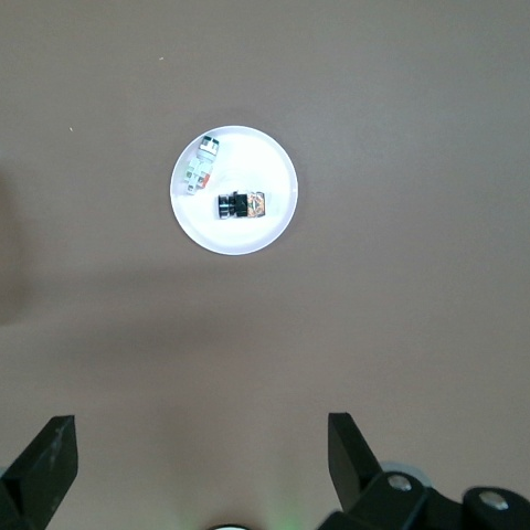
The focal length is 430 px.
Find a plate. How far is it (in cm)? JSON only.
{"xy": [253, 162], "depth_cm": 62.2}
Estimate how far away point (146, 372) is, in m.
0.69
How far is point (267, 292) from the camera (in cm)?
65.6
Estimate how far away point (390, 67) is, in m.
0.60
